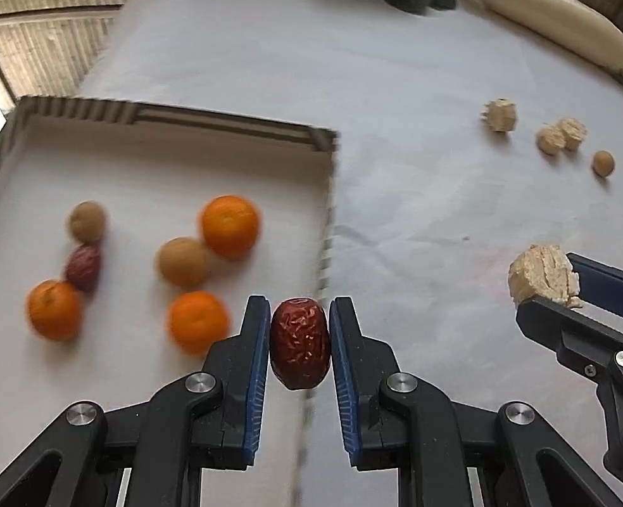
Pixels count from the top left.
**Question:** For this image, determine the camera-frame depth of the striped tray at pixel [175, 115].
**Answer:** 8.5 inches

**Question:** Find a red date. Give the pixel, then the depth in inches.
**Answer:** [300, 342], 4.4 inches

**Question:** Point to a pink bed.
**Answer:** There isn't a pink bed in this view.

